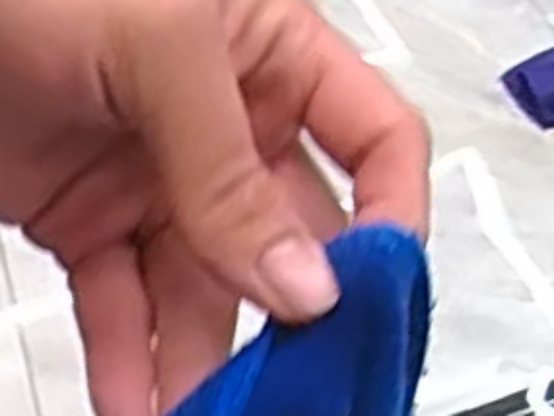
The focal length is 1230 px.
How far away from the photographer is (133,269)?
10.93 inches

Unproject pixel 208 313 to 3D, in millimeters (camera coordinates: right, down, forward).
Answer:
(-15, 23, 273)

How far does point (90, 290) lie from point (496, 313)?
812mm

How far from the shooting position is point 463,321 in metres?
1.051

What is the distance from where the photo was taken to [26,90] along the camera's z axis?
24.8 centimetres

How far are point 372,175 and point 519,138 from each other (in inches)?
37.07

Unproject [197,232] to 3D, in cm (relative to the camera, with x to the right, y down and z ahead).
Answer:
(-1.5, 0.5, 24.5)

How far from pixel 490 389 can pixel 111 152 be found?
78.4 centimetres

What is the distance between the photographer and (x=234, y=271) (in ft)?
0.799

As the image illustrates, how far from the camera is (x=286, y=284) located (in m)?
0.244

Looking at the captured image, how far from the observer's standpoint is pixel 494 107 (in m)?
1.214

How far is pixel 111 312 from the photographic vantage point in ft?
0.894

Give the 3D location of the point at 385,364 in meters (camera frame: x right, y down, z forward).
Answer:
(0.022, 0.031, 0.245)

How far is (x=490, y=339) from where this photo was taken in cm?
103.9

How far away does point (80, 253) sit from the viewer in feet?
0.931
